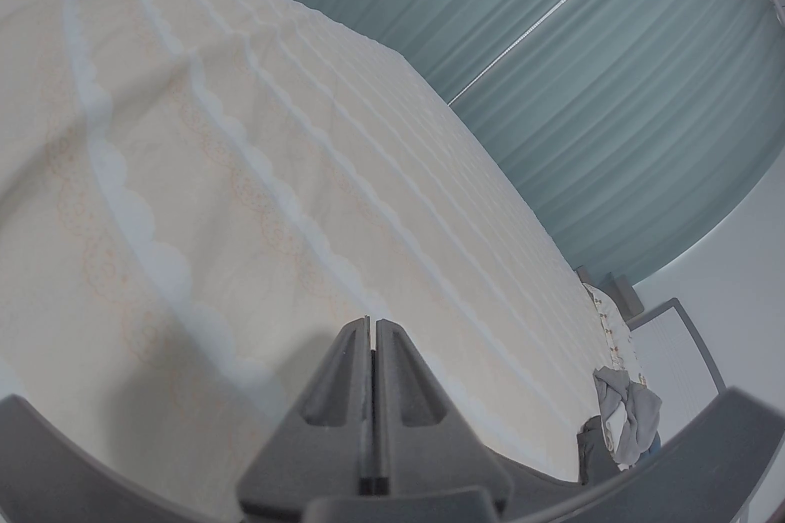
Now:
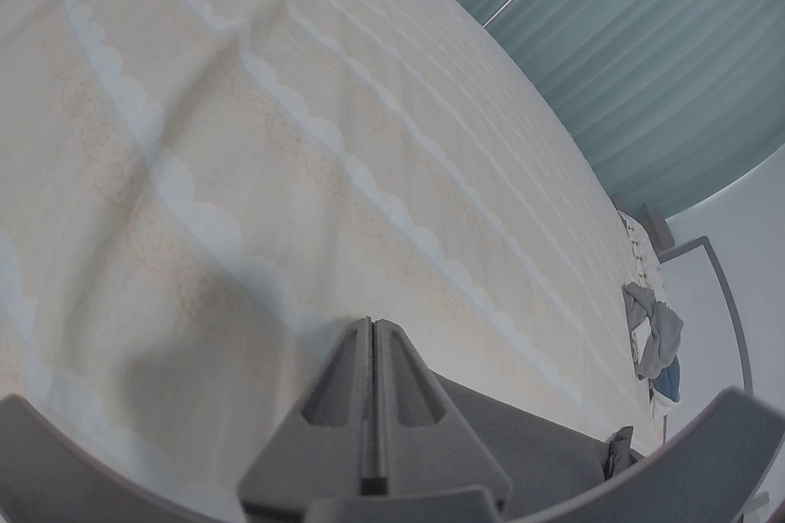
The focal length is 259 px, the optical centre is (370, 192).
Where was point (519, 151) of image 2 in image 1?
[476, 249]
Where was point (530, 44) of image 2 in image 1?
[494, 122]
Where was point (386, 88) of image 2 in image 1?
[295, 189]
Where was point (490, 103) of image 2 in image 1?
[445, 192]
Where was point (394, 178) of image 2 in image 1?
[272, 334]
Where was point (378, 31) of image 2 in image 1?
[310, 110]
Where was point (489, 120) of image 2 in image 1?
[441, 216]
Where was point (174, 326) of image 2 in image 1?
moved
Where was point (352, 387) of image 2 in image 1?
on the gripper
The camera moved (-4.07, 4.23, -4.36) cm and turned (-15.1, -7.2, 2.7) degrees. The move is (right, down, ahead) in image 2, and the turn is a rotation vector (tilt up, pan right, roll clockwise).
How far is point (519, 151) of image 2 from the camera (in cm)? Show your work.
Match in image 1: (476, 249)
Lens distortion: too large to triangulate
Depth ≈ 32.8 cm
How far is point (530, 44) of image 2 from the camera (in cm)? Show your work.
Match in image 1: (494, 122)
Lens distortion: too large to triangulate
Depth ≈ 113.5 cm
